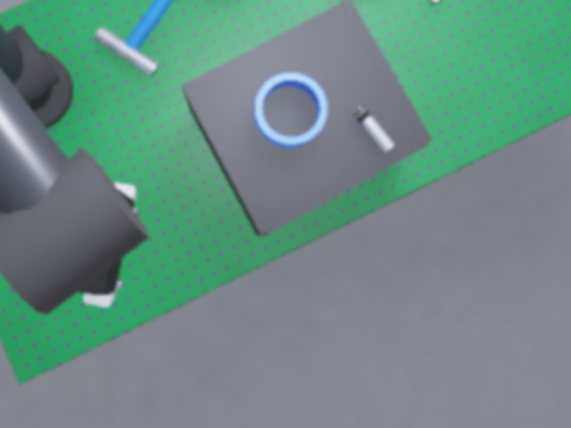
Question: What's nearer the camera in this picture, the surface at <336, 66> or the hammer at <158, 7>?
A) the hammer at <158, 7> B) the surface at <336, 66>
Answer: B

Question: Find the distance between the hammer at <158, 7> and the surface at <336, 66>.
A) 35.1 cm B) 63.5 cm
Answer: A

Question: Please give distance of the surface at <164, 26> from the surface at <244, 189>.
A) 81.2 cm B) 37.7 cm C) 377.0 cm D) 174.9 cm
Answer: B

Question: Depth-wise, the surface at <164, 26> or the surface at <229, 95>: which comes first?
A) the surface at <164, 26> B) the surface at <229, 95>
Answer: B

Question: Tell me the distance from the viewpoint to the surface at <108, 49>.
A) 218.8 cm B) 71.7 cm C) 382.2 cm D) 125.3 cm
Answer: D

